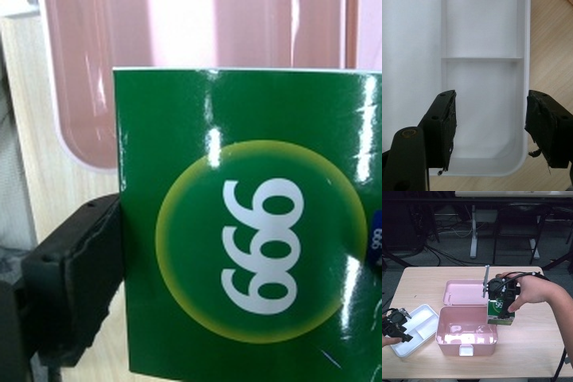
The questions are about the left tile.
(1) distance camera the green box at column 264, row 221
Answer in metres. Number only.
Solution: 0.085
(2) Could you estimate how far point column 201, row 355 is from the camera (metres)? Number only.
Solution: 0.096
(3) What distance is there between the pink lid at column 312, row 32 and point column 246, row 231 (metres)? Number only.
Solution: 0.272
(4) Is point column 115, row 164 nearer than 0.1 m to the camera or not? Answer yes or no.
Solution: no
